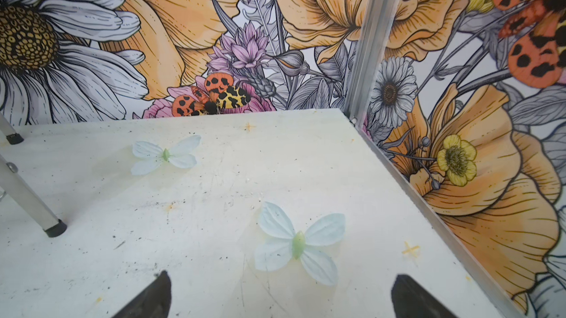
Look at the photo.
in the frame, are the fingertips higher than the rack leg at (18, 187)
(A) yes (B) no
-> B
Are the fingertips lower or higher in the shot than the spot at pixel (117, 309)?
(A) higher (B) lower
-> A
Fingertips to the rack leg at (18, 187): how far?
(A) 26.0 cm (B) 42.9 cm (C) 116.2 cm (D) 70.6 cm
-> A
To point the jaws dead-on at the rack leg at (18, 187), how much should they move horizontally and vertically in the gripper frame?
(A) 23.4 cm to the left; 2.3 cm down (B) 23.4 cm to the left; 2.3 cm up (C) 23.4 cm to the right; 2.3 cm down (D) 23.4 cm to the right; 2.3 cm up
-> A
